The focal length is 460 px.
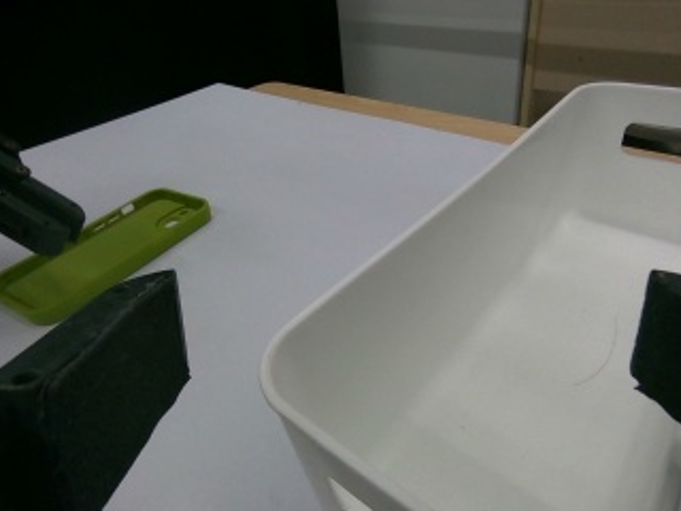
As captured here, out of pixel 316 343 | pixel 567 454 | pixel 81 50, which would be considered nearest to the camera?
pixel 316 343

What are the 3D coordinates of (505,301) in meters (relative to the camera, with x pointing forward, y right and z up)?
(0.261, 0.095, -0.026)

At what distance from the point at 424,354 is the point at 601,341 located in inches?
3.84

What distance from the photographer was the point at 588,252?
28.7cm

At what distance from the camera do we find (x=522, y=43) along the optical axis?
133.9 centimetres

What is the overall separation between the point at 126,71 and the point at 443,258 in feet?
3.960

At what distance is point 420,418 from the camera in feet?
0.686

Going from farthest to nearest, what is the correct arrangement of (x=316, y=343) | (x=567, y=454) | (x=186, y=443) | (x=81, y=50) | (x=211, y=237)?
(x=81, y=50) > (x=211, y=237) > (x=186, y=443) > (x=567, y=454) > (x=316, y=343)

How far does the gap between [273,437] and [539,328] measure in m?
0.147

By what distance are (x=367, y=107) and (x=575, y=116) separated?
38.3cm

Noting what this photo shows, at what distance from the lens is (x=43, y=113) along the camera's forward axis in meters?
1.058

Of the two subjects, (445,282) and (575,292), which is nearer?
(445,282)

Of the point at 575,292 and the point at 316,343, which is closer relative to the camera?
the point at 316,343

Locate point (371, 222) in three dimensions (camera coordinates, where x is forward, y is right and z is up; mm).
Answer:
(351, 24, 25)

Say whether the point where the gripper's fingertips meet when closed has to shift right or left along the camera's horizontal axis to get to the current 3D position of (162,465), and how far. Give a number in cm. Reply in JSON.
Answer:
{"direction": "left", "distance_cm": 9.3}

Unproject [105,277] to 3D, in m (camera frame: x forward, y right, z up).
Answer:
(0.323, -0.160, -0.015)

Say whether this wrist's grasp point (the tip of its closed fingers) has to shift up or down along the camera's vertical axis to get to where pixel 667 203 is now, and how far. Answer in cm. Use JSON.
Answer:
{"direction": "up", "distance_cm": 3.9}

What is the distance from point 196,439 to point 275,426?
3.7cm

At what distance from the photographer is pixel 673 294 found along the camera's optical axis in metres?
0.076

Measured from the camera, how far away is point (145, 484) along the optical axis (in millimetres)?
202

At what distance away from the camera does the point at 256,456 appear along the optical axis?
8.08 inches

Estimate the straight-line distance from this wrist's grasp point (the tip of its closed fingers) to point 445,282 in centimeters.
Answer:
9.6

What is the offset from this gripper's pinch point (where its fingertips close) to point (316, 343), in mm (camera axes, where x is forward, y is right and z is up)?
(33, -22, -21)

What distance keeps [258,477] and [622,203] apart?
0.887ft

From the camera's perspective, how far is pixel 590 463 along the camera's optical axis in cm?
18.2

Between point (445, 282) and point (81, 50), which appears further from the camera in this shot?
point (81, 50)

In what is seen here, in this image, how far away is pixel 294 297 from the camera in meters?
0.292
